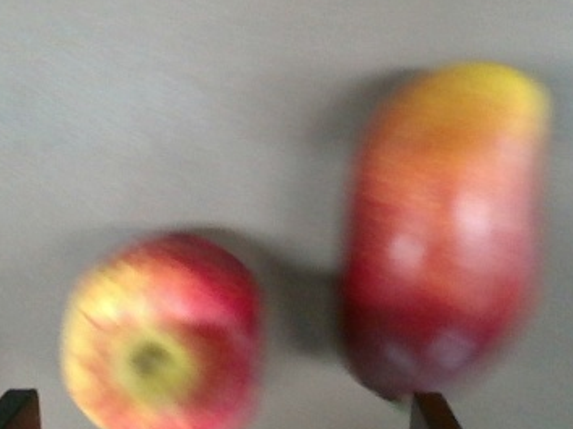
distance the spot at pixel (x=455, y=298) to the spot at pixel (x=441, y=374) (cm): 3
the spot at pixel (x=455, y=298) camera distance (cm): 20
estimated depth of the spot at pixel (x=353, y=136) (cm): 25
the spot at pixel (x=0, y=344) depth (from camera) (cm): 27
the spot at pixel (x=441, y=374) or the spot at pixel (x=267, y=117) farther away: spot at pixel (x=267, y=117)
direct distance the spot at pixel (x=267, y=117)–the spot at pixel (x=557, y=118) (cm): 11
